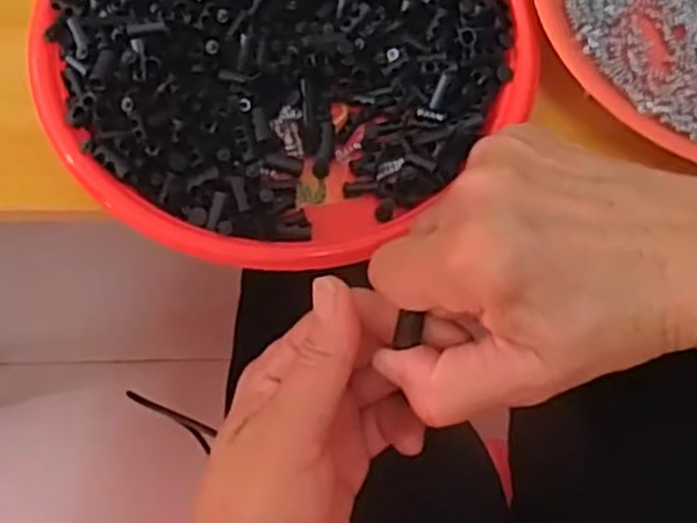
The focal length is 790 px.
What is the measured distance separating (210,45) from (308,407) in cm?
18.9

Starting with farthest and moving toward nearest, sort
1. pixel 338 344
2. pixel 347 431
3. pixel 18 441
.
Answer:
pixel 18 441, pixel 347 431, pixel 338 344

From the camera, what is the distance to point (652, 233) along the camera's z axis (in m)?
0.243

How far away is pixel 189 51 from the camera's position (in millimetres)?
371

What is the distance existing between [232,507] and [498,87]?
0.763 feet

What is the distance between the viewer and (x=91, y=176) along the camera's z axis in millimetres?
346

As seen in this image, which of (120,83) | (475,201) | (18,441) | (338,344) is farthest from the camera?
(18,441)

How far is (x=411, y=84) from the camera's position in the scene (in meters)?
0.386

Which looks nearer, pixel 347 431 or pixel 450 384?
pixel 450 384

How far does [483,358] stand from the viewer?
25.7 cm

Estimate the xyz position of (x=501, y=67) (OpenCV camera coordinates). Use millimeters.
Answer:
(74, -95, 381)

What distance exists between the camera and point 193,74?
36.6cm

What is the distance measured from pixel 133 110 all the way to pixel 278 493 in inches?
7.31

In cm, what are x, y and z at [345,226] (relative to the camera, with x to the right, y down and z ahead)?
(-0.2, -1.7, 37.1)

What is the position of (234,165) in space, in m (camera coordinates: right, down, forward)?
(-0.053, -0.045, 0.363)

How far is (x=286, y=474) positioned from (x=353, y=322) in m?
0.053

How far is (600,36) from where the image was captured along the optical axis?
1.304ft

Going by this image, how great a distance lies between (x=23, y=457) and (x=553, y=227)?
76.3 cm

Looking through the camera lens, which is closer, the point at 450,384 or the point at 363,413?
the point at 450,384

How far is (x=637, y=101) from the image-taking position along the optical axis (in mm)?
388

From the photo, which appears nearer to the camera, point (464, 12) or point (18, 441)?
point (464, 12)

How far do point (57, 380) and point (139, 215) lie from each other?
0.598 metres

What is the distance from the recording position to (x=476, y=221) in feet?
0.768
